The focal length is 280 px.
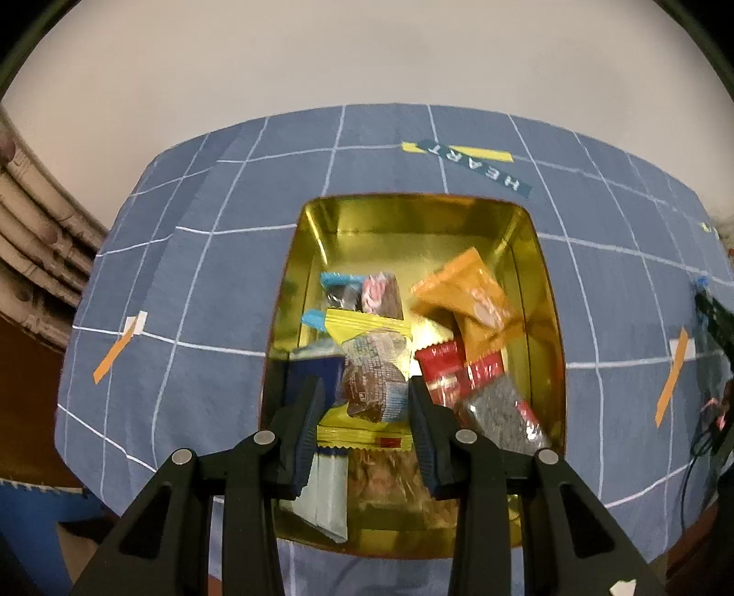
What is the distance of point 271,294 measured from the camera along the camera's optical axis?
0.756 ft

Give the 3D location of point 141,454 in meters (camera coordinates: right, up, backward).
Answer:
(-0.205, -0.130, -0.173)

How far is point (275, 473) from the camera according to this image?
0.07 metres

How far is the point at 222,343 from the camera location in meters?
0.22

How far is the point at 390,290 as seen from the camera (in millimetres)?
184

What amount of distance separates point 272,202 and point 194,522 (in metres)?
0.29

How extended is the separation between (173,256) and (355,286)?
21.3cm

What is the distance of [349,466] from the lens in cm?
15.4

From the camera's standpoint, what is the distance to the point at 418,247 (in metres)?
0.23

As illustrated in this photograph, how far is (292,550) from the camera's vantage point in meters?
0.15

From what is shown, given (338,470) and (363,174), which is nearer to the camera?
(338,470)

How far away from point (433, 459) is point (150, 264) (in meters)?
0.36

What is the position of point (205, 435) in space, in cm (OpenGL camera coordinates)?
(-12.9, -9.9, -18.6)

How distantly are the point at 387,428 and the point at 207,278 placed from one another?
0.23m

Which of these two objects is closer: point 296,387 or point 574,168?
point 296,387

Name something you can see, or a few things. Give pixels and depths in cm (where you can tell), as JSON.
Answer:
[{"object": "brown snack", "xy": [374, 380]}, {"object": "gold tin", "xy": [541, 293], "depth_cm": 16.6}, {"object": "yellow packet", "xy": [367, 323]}]

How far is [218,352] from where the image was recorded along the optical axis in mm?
214

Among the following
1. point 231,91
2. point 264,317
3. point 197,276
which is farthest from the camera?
point 231,91
